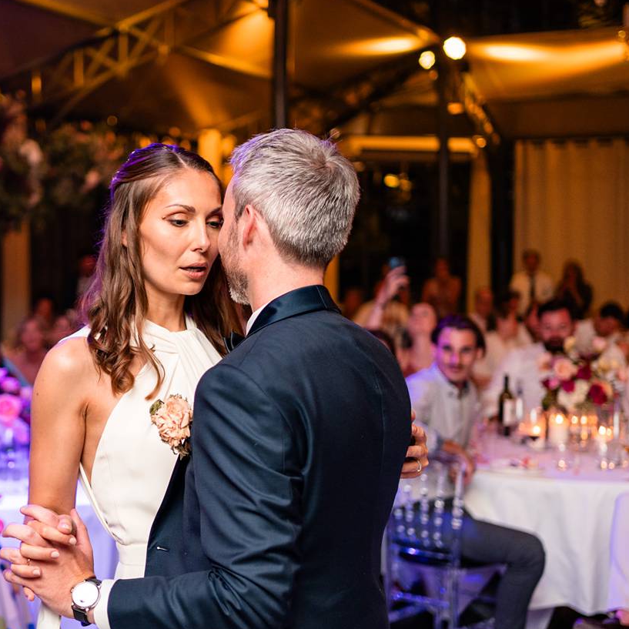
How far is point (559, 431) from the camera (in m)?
5.395
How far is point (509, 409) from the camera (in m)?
5.941
